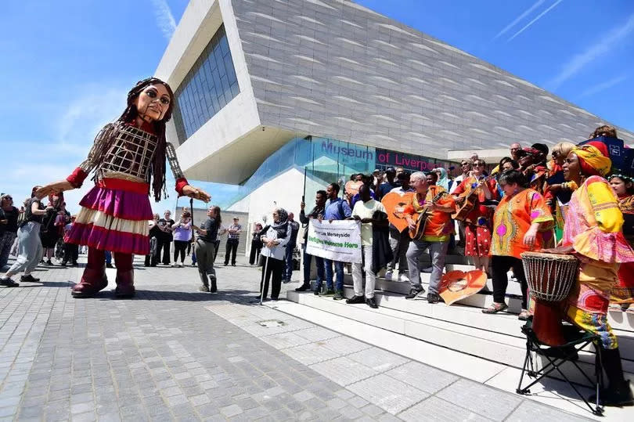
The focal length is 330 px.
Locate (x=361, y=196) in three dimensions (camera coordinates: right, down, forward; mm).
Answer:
(741, -236, 5496)

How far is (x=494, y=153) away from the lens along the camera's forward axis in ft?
62.5

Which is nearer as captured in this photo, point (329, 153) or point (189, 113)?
point (329, 153)

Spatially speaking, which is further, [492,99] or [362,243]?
[492,99]

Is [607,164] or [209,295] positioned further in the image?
[209,295]

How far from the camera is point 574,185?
4.01 m

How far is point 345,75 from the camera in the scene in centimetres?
2305

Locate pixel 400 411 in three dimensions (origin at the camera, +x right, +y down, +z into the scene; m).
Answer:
(0.58, 1.39, 2.28)

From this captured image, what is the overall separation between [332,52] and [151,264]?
18111 millimetres

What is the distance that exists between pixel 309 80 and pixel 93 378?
71.3ft

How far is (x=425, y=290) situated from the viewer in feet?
16.4

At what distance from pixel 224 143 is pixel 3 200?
17.9m

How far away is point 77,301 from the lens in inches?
201

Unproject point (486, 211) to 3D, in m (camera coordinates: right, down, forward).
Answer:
(2.56, 0.00, 4.95)

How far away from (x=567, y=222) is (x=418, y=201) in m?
2.54

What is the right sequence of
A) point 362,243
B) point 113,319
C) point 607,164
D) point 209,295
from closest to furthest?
point 607,164
point 113,319
point 362,243
point 209,295

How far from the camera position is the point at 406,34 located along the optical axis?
25766 mm

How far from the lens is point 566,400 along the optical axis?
2.48 m

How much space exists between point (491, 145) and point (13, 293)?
3185cm

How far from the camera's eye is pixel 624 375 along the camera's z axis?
252 centimetres

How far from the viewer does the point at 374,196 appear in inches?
278

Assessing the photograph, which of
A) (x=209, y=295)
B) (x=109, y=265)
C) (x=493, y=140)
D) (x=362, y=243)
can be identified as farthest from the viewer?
(x=493, y=140)

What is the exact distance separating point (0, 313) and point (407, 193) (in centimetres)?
626
